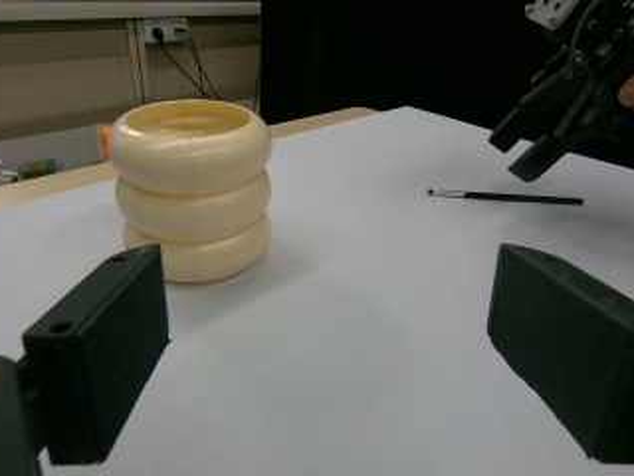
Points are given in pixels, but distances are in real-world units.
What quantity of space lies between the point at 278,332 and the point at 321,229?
125 millimetres

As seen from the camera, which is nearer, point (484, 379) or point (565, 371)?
point (565, 371)

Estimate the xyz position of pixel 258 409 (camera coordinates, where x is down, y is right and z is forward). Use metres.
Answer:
(0.083, -0.029, 0.207)

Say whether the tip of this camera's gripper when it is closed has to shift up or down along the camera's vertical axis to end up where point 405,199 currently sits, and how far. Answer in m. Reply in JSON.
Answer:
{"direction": "up", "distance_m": 0.044}

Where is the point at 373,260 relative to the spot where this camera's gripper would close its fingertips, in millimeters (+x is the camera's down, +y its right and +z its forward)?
(9, 38, 211)

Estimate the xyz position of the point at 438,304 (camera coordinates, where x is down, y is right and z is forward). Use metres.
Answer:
(0.044, 0.080, 0.287)

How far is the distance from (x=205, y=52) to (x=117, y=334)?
6.202ft

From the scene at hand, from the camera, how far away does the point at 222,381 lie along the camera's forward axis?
21.9 centimetres

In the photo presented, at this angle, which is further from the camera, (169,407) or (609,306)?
(169,407)

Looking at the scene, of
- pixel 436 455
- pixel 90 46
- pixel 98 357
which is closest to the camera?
pixel 98 357

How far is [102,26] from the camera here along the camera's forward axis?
1457mm

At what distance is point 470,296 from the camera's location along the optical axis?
0.30m

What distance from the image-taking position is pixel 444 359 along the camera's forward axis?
0.805 ft

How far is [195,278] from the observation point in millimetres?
273

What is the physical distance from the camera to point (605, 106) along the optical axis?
12.73 inches

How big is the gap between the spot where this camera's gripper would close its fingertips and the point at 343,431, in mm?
121

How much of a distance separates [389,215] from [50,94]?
1.54 m

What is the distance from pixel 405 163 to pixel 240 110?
252mm

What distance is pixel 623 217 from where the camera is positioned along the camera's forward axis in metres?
0.41

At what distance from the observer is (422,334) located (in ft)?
0.86

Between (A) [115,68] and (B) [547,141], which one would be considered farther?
(A) [115,68]

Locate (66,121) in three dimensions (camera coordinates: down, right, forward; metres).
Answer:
(-0.429, -0.927, 1.536)

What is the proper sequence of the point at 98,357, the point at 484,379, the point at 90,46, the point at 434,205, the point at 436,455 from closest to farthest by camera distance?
the point at 98,357 < the point at 436,455 < the point at 484,379 < the point at 434,205 < the point at 90,46

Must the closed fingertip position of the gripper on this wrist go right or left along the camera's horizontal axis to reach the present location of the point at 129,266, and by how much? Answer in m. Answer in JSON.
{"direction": "left", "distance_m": 0.041}

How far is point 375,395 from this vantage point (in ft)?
0.72

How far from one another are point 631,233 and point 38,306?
465 mm

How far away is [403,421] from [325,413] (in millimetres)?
37
